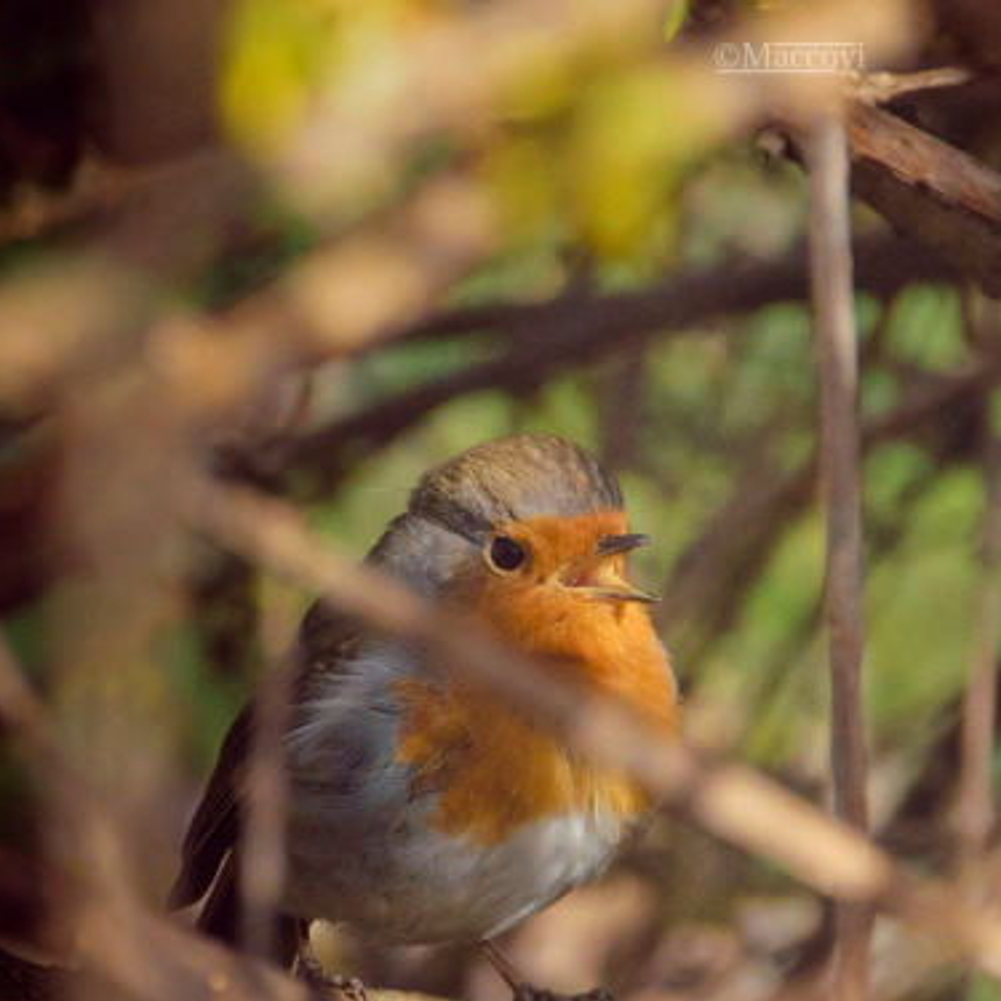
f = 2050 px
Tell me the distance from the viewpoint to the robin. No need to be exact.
369 mm.
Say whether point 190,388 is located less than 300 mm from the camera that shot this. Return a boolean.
True
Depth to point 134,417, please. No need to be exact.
226 mm.
